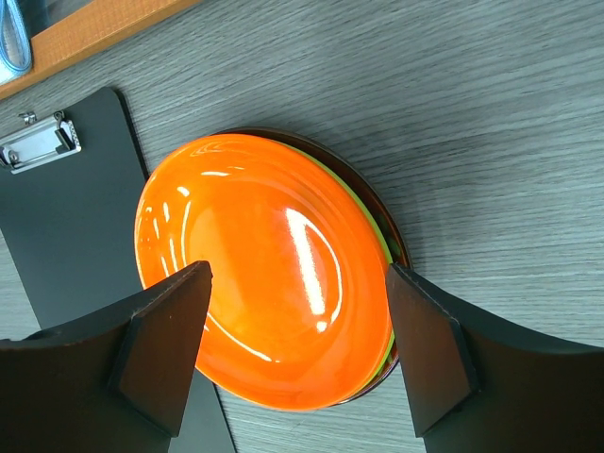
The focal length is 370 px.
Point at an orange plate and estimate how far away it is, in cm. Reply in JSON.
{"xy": [296, 335], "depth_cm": 19.1}
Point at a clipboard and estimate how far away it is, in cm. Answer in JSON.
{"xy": [74, 175], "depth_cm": 27.1}
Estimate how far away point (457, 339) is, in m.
0.081
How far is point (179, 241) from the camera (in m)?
0.208
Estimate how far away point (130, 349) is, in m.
0.083
